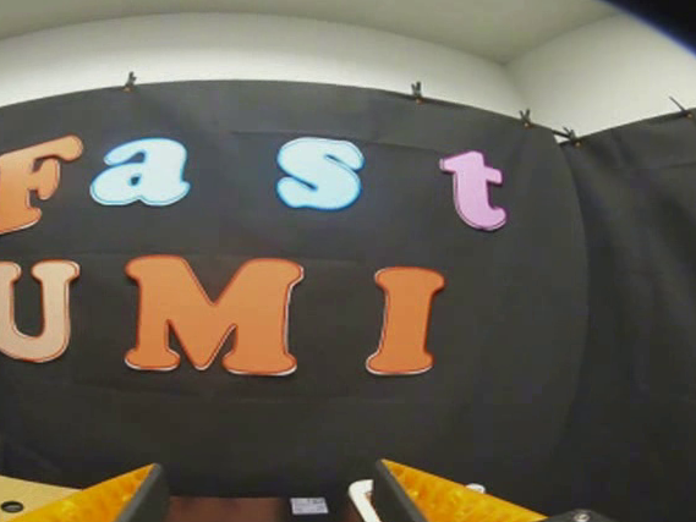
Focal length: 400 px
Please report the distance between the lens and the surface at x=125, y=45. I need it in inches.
Depth: 57.4 inches.
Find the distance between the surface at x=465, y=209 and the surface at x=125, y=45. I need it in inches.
It comes to 68.7 inches.
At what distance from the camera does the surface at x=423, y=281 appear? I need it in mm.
Around 1061 millimeters.
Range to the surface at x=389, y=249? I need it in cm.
Around 105.9 centimeters.
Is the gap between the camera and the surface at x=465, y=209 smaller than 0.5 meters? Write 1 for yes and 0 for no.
0
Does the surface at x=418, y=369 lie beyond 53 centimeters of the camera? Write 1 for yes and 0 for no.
1
